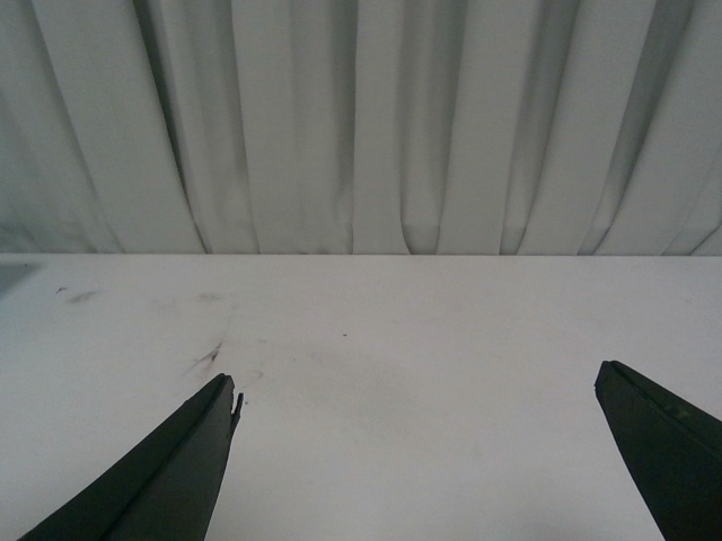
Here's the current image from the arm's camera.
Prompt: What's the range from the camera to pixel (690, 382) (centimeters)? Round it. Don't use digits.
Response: forty-six centimetres

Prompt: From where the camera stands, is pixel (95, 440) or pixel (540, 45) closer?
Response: pixel (95, 440)

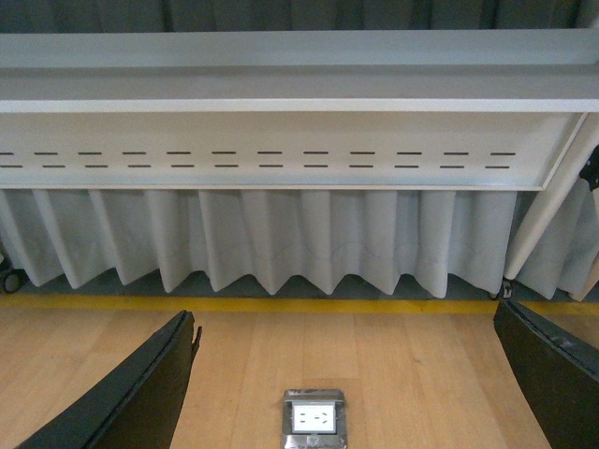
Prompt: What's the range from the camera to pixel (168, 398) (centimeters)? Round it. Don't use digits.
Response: eight centimetres

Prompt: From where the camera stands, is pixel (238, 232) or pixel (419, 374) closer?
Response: pixel (419, 374)

